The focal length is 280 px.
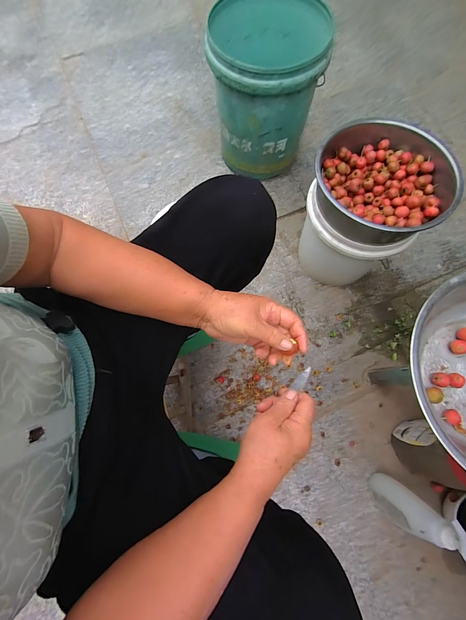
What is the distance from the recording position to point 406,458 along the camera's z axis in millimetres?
663

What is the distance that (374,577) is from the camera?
0.631 meters

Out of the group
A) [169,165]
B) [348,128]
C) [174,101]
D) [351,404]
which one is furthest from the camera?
[174,101]

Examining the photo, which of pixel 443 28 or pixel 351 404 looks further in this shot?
pixel 443 28

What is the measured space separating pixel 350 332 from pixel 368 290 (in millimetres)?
153

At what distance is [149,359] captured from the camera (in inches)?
16.17

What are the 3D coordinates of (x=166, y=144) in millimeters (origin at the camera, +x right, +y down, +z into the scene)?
(-245, -610, 1052)

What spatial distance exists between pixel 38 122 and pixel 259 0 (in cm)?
87.8

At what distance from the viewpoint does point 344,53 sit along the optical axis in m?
1.173

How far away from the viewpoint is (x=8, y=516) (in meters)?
0.198

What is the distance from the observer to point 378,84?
111.9 cm

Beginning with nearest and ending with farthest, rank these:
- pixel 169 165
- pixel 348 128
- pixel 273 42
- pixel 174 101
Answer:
pixel 348 128 < pixel 273 42 < pixel 169 165 < pixel 174 101

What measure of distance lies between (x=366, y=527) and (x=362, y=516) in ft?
0.077

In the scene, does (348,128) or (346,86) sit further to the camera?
(346,86)

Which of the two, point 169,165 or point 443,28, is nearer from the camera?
point 169,165

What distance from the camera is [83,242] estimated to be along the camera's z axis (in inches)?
12.93

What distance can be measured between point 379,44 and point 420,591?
1.879 metres

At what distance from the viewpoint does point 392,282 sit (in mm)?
862

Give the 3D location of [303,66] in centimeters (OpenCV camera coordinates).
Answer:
(16.2, -55.3, 64.6)

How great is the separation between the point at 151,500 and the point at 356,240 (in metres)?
0.610

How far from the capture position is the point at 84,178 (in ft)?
3.323

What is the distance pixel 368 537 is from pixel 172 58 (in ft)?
5.840

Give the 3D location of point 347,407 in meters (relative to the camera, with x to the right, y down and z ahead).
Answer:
(0.311, 0.268, 0.744)
